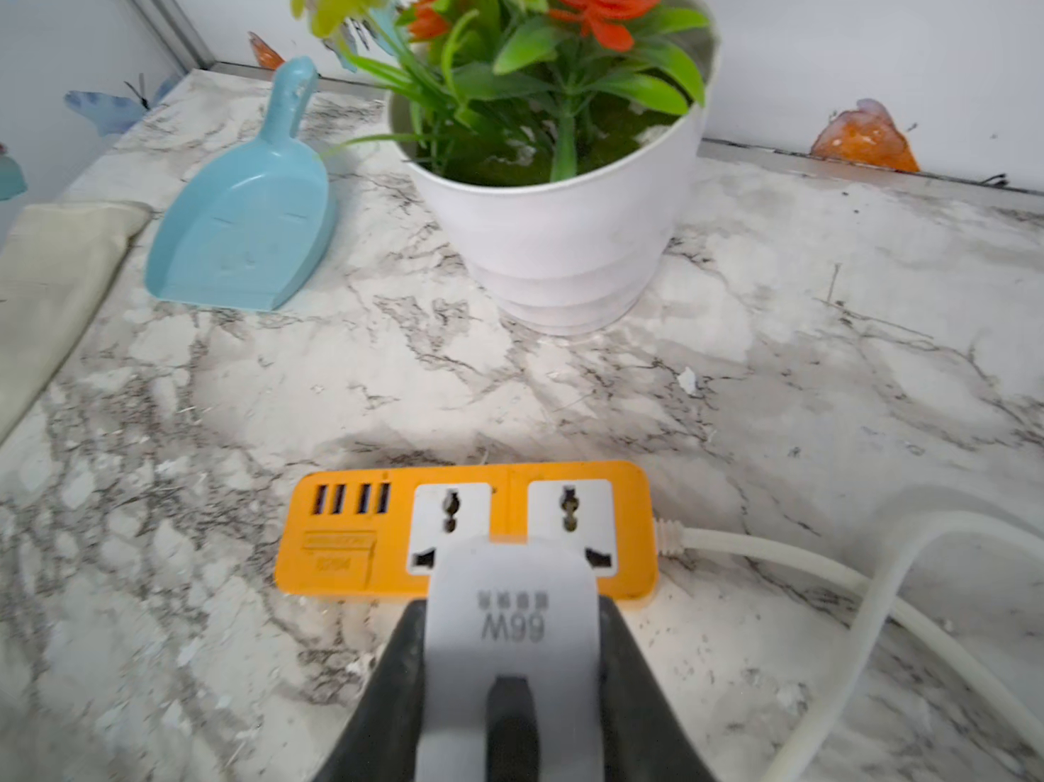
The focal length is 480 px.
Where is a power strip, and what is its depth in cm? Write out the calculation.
Pixel: (373, 525)
Endpoints: (284, 530), (653, 530)
Apparent size = 653 - 284 = 369 px
True size ≈ 15.4 cm
Distance from the camera = focal length * true size / apparent size = 480 * 15.4 / 369 = 20.0 cm
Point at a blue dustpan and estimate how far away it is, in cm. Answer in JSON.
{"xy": [245, 230], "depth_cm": 36.3}
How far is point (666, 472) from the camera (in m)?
0.214
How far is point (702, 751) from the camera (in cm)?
16.7
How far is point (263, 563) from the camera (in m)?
0.236
